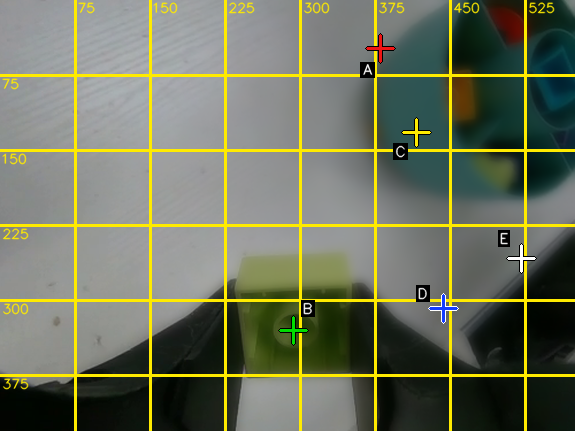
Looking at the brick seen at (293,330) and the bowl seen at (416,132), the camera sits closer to the brick.
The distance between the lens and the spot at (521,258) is 43 centimetres.
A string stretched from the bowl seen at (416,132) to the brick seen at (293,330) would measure 21 centimetres.
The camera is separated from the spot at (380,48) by 36 centimetres.
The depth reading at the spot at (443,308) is 39 centimetres.
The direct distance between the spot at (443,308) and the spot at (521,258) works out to 11 centimetres.
